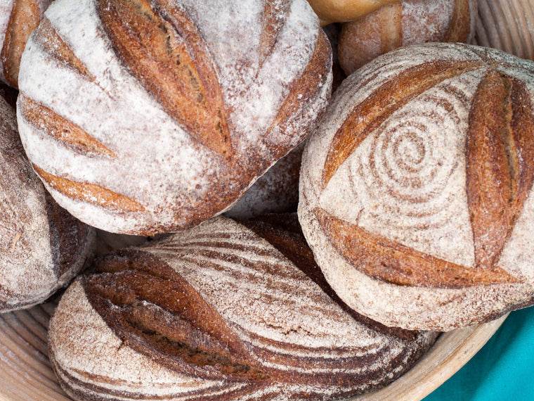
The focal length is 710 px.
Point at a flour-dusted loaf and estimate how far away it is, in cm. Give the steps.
Position in the image: (218, 328)
Endpoints: (51, 328), (433, 334)
Size in the image = √((433 − 51)² + (334 − 328)²) = 382 px
Real size ≈ 26.0 cm
Depth = focal length × real size ÷ size in the image = 710 × 26.0 ÷ 382 = 48.3 cm
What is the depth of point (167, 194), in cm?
42.5
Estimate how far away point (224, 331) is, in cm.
47.4
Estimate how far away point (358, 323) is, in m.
0.467
